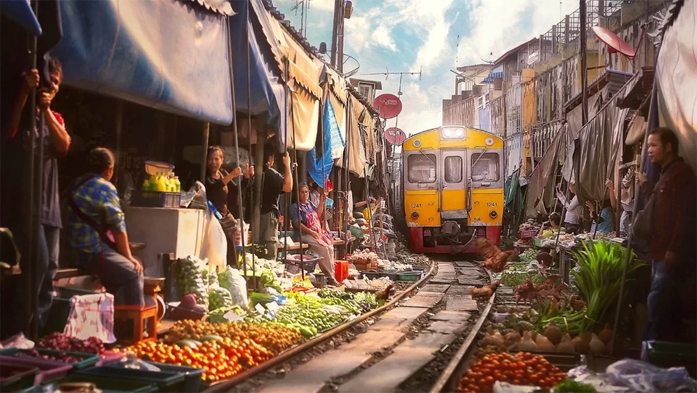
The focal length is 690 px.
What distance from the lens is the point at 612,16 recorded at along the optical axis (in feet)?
72.2

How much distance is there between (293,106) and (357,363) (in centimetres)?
496

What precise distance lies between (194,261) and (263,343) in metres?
1.18

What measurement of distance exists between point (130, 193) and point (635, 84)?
19.6ft

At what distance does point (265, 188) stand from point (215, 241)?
2.38 metres

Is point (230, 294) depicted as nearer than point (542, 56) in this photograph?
Yes

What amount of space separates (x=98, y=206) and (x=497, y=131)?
120ft

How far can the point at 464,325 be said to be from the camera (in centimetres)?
841

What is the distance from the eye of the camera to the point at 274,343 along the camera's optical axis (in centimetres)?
605

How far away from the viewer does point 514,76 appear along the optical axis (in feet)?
119

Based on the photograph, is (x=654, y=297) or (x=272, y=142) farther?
(x=272, y=142)

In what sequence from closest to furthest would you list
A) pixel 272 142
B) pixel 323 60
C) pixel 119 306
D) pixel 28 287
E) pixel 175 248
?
pixel 28 287 < pixel 119 306 < pixel 175 248 < pixel 272 142 < pixel 323 60

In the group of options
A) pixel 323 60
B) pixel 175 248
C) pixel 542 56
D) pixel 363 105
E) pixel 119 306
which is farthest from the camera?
pixel 542 56

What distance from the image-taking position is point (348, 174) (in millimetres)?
14859

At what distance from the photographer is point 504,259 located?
1501 cm

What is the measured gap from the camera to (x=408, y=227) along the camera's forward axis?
1850 cm

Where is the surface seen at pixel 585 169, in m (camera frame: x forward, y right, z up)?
(11.50, 3.97, 0.45)

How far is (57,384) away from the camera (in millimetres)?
3594

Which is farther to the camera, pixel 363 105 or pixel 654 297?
pixel 363 105

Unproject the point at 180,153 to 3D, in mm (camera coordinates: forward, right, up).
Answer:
(8734, -2138, 540)

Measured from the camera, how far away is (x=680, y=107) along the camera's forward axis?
5266 mm

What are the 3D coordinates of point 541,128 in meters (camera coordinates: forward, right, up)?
(29.19, 8.21, 2.90)

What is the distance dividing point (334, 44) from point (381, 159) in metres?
8.59
